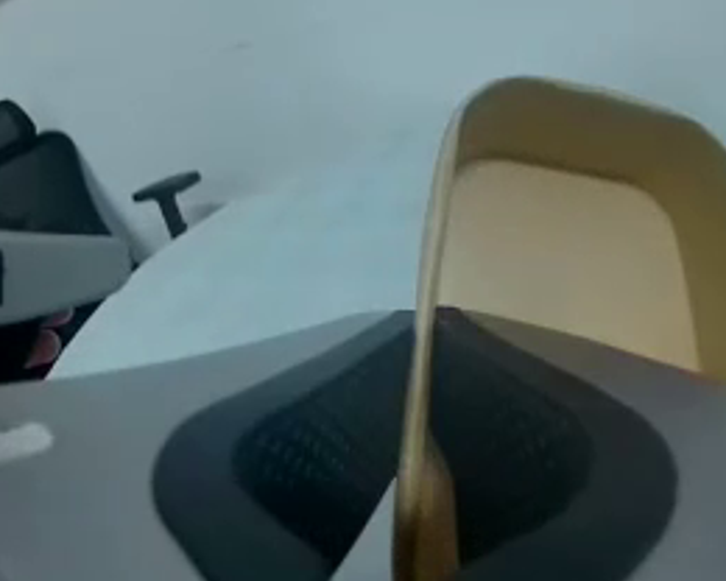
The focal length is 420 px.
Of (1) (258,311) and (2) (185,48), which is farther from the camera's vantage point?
(2) (185,48)

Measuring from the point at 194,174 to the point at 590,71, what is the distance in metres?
0.867

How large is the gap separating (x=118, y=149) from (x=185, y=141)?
245mm

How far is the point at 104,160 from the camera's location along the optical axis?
3.635 ft

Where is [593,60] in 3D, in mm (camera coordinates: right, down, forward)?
(451, -421, 653)

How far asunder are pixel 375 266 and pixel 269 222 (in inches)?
8.50

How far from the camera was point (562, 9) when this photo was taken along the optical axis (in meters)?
0.608

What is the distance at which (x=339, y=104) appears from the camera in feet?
2.767

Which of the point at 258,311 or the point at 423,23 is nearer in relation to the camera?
the point at 258,311

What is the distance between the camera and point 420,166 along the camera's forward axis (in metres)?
0.604

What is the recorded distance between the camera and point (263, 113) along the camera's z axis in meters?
0.899

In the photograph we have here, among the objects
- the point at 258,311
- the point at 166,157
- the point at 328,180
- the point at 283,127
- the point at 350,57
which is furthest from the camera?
the point at 166,157

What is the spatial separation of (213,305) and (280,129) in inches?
22.89

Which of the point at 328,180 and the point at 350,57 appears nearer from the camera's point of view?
the point at 328,180

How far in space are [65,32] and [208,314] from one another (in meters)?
1.033

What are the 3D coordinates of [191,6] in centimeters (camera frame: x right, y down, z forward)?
(-41.9, -59.4, 78.5)

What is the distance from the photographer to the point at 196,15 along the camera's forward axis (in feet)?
2.605

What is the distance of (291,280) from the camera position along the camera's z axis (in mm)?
470

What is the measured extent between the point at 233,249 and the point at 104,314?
17.4 cm

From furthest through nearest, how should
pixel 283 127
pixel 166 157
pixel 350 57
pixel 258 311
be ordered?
pixel 166 157 → pixel 283 127 → pixel 350 57 → pixel 258 311

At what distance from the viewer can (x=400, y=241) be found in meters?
0.466

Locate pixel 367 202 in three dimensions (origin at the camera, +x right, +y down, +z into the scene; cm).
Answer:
(0.4, -11.5, 56.3)

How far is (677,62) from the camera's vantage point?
1.999 ft
